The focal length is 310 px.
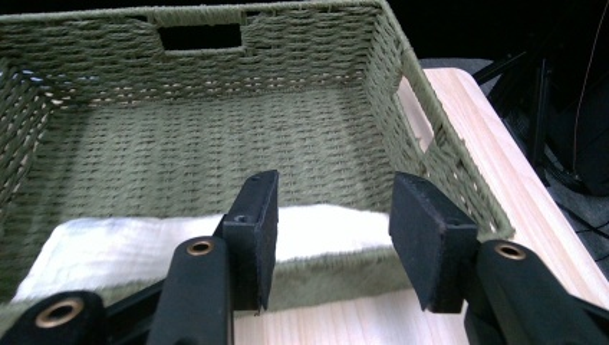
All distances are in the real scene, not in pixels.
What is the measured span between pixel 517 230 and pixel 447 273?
299 mm

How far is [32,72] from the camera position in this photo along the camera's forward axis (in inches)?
12.41

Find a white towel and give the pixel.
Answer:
(129, 247)

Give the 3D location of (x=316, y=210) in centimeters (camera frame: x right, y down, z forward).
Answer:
(1.2, 3.6, 29.8)

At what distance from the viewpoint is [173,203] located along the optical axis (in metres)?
0.304

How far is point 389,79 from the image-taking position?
314 millimetres

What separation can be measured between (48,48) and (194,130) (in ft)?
0.495

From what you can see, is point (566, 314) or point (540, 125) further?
point (540, 125)

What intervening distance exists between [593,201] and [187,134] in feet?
4.356

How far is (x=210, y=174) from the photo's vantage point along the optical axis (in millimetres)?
323

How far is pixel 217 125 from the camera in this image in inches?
14.17

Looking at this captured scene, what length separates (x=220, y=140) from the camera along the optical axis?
34.9 cm

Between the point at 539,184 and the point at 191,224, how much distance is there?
364 mm

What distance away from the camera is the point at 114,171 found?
321 millimetres

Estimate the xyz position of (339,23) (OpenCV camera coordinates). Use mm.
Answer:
(38, -157, 328)

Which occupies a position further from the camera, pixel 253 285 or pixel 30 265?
pixel 30 265

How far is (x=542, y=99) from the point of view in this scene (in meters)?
1.062

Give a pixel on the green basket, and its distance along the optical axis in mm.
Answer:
(216, 108), 374 mm
